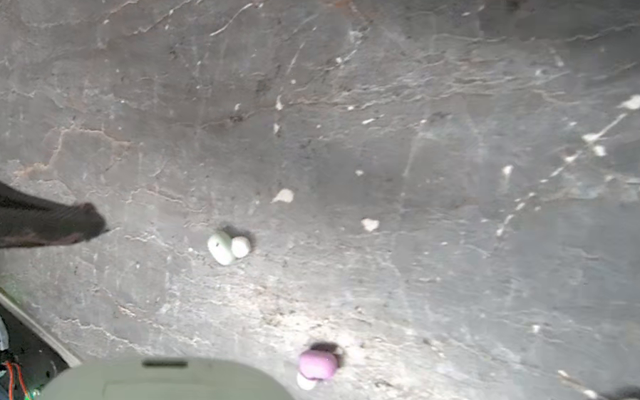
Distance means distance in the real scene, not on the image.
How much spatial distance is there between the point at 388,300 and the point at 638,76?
0.135m

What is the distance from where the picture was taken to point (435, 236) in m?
0.274

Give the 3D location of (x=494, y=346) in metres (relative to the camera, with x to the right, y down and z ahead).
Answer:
(0.078, 0.068, 0.268)

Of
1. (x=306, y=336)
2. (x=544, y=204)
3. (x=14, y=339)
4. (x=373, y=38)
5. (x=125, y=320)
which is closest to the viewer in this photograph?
(x=544, y=204)

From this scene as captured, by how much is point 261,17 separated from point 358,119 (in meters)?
0.084

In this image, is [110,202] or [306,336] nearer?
[306,336]

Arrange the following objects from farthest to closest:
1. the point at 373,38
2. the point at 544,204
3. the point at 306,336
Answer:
the point at 306,336 > the point at 373,38 > the point at 544,204

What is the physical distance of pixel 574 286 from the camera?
0.842 feet

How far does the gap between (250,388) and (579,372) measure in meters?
0.218

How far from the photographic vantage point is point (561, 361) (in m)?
0.260

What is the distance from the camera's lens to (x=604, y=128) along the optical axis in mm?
251

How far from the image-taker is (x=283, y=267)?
30.3cm

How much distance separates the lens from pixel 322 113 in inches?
11.39

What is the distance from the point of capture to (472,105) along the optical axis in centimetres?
26.5

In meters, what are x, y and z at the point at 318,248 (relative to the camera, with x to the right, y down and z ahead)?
(-0.004, 0.027, 0.294)

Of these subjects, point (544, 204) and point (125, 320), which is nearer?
point (544, 204)

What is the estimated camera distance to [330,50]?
286 mm

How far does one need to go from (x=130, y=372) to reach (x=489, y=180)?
219 mm

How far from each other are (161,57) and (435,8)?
0.562 feet

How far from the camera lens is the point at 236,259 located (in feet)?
1.029

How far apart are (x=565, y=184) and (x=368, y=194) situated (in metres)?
0.083

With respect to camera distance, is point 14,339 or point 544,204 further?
point 14,339

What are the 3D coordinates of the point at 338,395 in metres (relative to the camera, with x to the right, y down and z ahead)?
(0.008, 0.108, 0.295)
